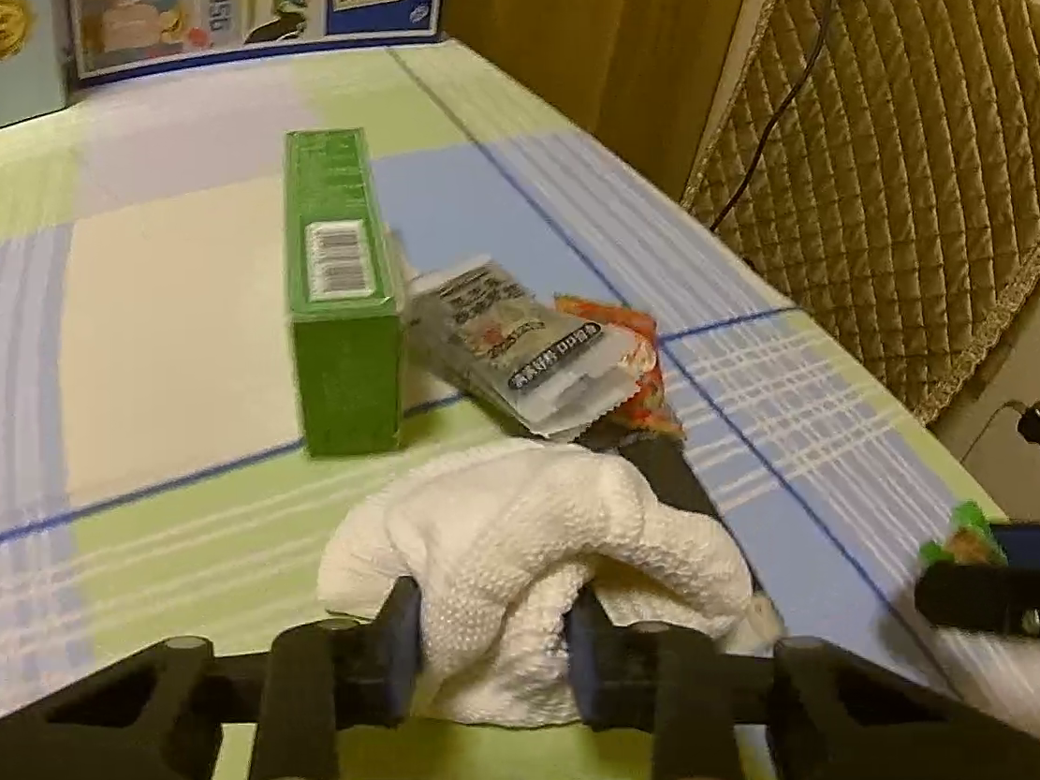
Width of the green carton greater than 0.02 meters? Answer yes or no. yes
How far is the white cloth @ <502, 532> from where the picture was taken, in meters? 0.134 meters
